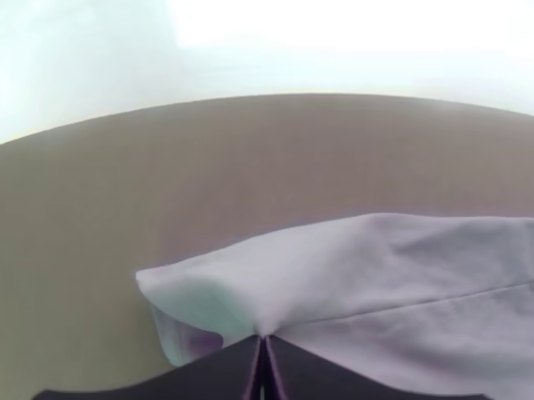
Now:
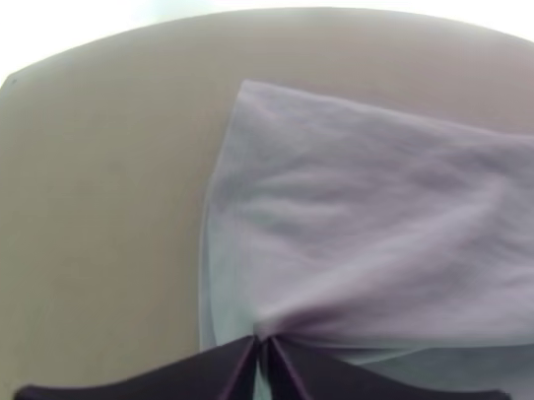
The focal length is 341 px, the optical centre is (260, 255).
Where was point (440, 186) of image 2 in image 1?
out of view
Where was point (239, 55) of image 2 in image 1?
[171, 248]
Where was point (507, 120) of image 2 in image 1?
[493, 336]
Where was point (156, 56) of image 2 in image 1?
[64, 224]
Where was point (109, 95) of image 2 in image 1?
[26, 298]
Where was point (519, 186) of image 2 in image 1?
out of view
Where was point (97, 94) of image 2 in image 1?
[11, 289]
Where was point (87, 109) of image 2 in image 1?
[8, 317]
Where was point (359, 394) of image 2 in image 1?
on the gripper
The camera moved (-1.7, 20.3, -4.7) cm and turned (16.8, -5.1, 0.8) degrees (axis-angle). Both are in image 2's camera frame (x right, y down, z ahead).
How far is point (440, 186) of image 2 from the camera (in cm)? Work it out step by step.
Match in image 1: out of view, so can't triangulate
Depth by eye ≈ 15.2 cm
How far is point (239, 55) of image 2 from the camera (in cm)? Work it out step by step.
Match in image 1: (171, 248)
Lens distortion: too large to triangulate
Depth by eye ≈ 22.7 cm
